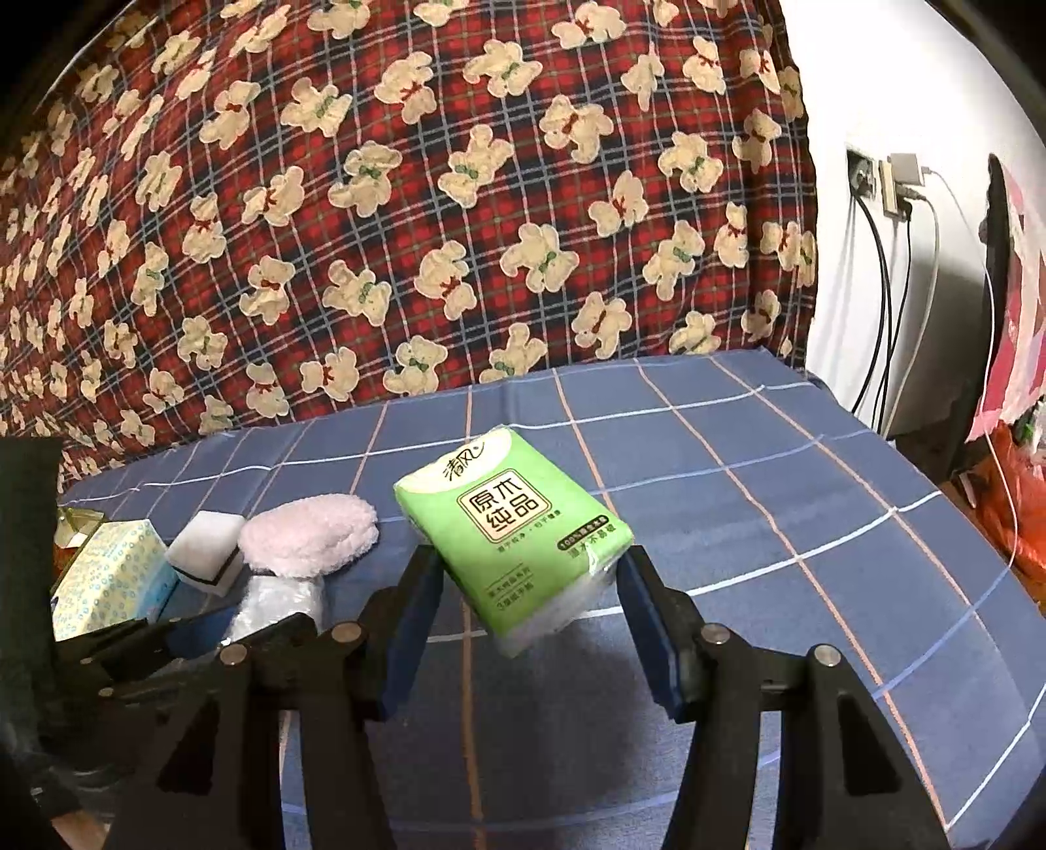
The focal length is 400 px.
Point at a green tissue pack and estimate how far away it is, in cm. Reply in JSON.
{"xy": [517, 530], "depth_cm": 11.2}
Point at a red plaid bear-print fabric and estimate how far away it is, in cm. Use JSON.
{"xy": [406, 197], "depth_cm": 31.2}
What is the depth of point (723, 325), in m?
0.420
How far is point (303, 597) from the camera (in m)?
0.172
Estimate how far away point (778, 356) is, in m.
0.413
